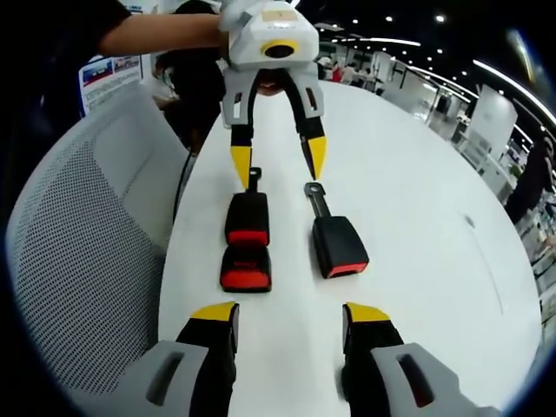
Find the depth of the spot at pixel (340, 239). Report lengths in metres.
0.196

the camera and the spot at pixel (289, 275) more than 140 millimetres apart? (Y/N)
Y

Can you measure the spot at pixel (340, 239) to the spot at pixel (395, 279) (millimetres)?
98

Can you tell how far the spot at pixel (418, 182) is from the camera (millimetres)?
344

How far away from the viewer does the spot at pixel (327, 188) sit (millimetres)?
295

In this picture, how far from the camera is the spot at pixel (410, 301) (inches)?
6.9

